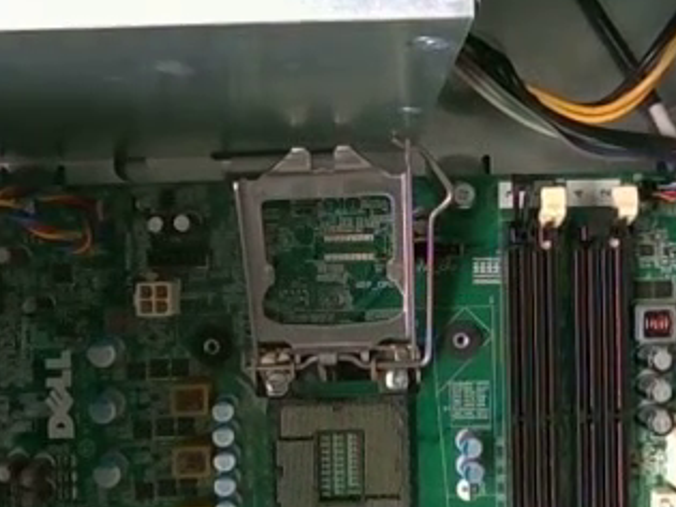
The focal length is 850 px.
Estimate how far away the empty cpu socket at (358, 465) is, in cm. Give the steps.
True size ≈ 3.8 cm
Edges: (278, 469), (406, 464)
Size in pixels = √((406 - 278)² + (469 - 464)²) = 128 px
Distance from the camera = focal length × true size / size in pixels = 850 × 3.8 / 128 = 25.2 cm
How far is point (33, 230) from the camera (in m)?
0.245
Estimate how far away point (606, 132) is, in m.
0.247
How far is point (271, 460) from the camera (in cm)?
25.3
